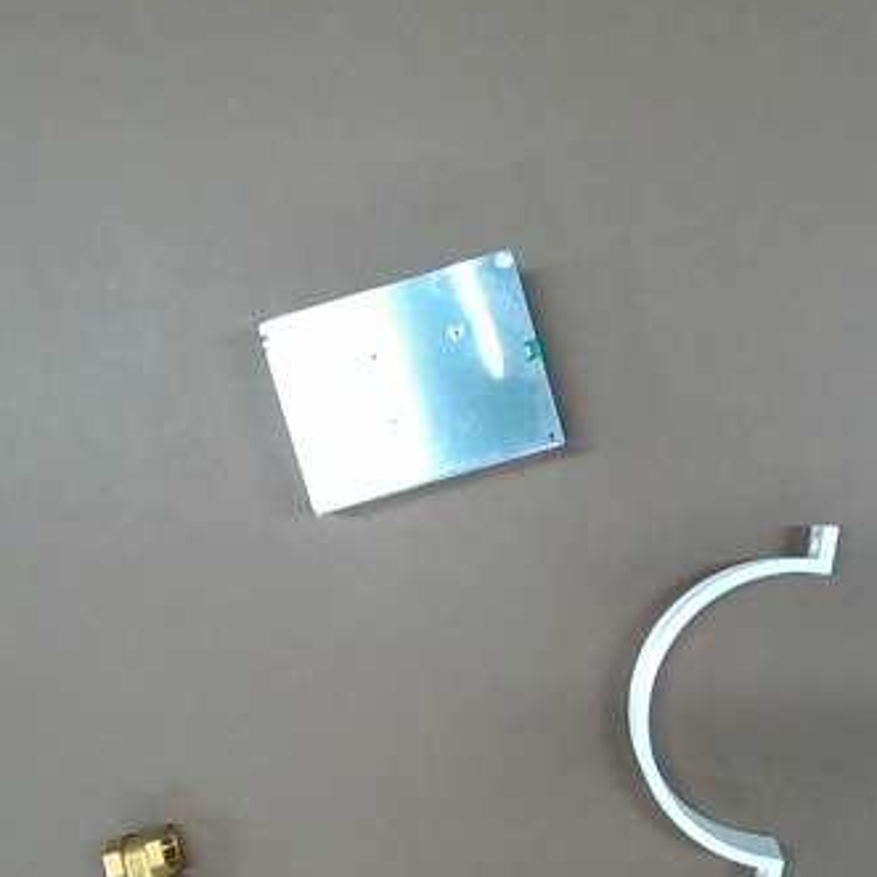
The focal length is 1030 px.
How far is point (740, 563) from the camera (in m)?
0.548
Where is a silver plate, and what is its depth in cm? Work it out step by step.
Pixel: (412, 385)
Edges: (288, 420), (540, 345)
Apparent size = sqrt((540 - 288)**2 + (420 - 345)**2) = 263 px
Real size ~ 12.9 cm
Distance = focal length * real size / apparent size = 1030 * 12.9 / 263 = 50.5 cm
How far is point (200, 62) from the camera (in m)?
0.530
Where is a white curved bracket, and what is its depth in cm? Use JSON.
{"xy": [759, 854], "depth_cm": 54.2}
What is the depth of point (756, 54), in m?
0.521
